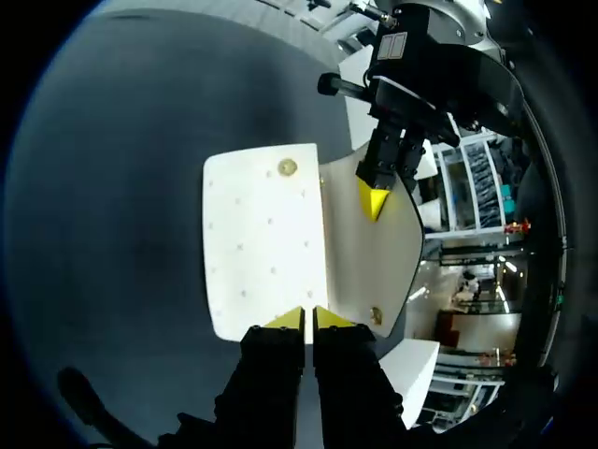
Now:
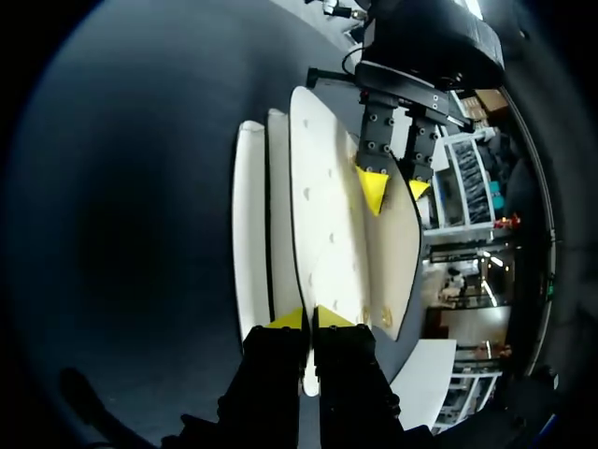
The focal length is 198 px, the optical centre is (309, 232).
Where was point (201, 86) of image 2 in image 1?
[192, 143]
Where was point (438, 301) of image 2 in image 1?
[451, 305]
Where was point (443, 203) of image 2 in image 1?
[456, 206]
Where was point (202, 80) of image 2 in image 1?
[192, 139]
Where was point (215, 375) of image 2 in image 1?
[197, 322]
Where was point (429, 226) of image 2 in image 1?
[439, 229]
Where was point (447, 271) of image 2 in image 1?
[462, 275]
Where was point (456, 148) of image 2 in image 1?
[468, 150]
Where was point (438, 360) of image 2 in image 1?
[419, 360]
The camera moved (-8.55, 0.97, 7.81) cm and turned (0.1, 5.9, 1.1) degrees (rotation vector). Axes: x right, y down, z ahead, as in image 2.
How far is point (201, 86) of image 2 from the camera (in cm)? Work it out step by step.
Same point in image 1: (192, 143)
Lens distortion: too large to triangulate
Depth by eye ≈ 11.5 cm
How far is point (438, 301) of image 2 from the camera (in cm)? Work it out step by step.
Same point in image 1: (451, 305)
Lens distortion: too large to triangulate
Depth by eye ≈ 333.3 cm
